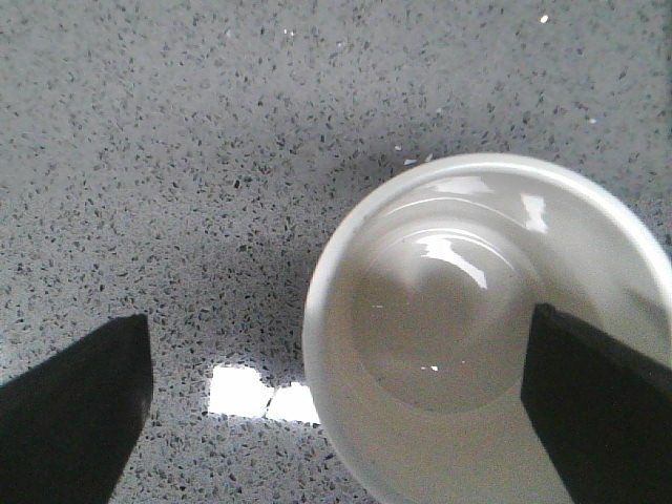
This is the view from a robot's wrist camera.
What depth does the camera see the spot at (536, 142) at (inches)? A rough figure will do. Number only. 9
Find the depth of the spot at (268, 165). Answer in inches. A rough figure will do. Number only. 9
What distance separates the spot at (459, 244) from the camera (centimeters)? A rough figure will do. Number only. 21
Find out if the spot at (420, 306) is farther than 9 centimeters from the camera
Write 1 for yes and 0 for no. 1
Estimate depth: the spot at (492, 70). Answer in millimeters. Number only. 221
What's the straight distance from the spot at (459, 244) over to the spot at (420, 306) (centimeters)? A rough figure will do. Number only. 3
